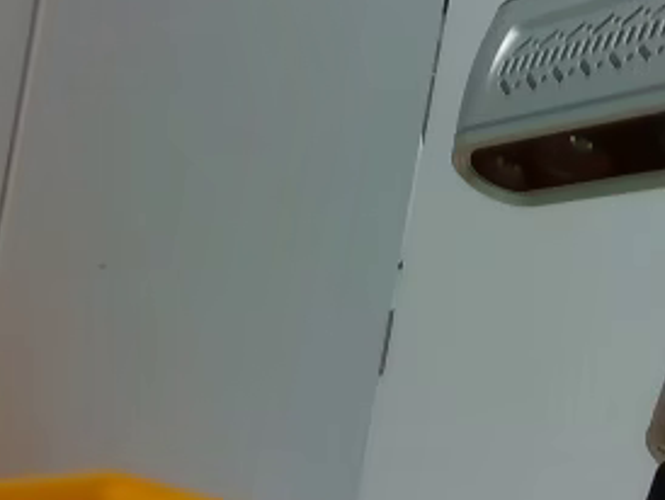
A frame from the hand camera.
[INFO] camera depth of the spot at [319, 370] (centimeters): 89.4
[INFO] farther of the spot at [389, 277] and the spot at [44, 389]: spot at [389, 277]
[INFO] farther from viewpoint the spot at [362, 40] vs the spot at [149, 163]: spot at [362, 40]
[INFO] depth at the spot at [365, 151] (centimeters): 90.3
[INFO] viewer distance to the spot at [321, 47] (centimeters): 83.3
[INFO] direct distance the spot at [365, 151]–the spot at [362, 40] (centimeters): 7.0
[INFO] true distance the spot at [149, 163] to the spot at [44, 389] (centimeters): 11.9
